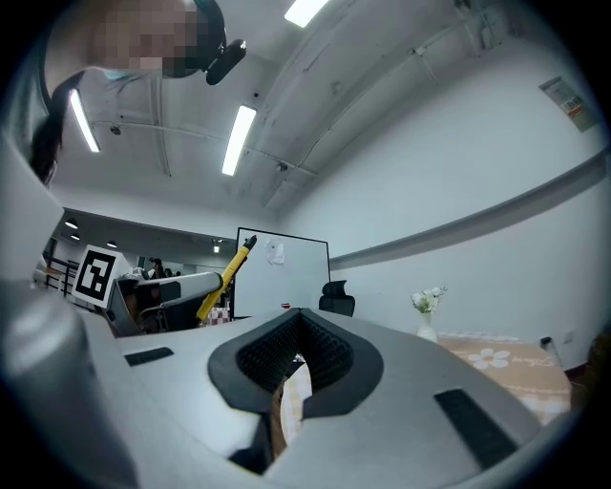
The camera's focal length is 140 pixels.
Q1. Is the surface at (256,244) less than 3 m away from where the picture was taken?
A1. yep

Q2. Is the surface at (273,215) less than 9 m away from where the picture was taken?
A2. yep

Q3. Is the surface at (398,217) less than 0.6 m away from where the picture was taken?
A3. nope

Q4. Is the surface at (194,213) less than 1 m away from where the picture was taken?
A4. nope

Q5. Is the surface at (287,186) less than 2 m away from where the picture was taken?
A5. nope

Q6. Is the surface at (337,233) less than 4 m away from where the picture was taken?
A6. yep

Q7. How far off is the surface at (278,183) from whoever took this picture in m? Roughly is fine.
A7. It's roughly 2.9 m from the lens.

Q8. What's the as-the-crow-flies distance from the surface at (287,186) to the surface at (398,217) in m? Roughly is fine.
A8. Straight line: 2.3 m.

